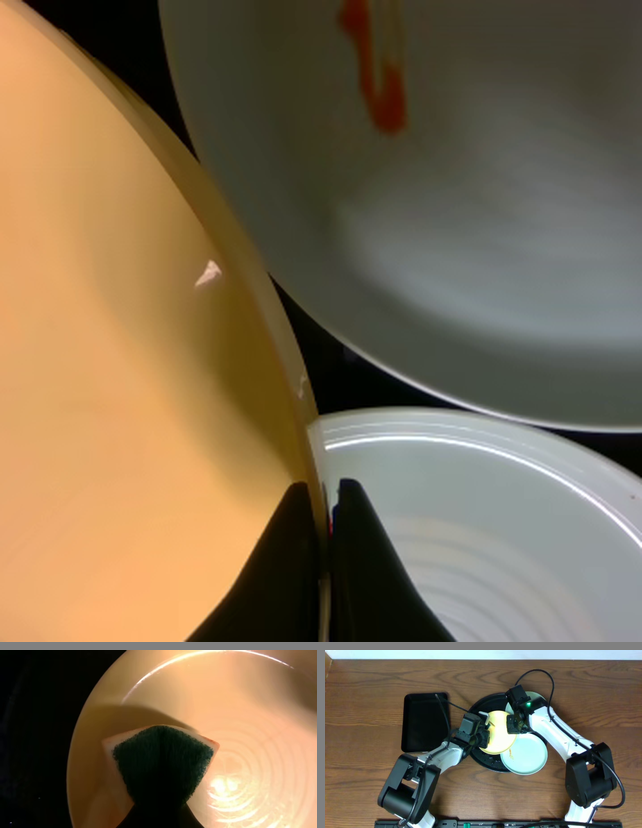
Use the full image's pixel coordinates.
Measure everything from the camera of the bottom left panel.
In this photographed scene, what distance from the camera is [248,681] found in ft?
0.32

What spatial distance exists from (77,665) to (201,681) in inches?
3.59

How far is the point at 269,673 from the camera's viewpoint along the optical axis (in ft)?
0.32

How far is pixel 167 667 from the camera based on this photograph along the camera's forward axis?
3.91 inches

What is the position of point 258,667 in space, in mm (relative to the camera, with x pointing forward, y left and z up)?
(98, -60, 45)

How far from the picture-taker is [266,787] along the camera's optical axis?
98 millimetres

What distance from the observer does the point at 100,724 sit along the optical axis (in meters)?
0.10

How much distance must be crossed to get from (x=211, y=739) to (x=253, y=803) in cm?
4.7

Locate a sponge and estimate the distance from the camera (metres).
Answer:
(161,761), 0.072 metres

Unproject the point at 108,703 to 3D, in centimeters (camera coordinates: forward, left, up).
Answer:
(9.8, 3.2, 2.2)

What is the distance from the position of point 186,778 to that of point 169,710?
0.152ft

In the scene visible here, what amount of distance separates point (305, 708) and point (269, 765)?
4.1cm

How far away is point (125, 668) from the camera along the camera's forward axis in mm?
96

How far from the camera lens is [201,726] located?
10.1cm

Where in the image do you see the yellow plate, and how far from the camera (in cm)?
(248, 739), 9.9 cm

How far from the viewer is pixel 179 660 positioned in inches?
3.90
